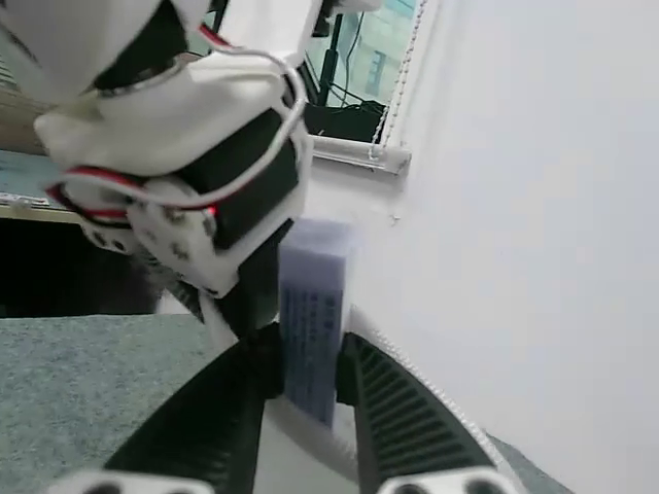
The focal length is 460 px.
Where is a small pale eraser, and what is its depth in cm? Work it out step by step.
Pixel: (316, 251)
Opposite edges: (280, 318), (341, 325)
Apparent size = sqrt((341 - 280)^2 + (325 - 318)^2) = 61 px
Physical size ≈ 1.6 cm
Depth = focal length * physical size / apparent size = 460 * 1.6 / 61 = 12.1 cm
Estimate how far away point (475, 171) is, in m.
0.563
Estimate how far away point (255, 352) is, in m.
0.112
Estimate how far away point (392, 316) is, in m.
0.623
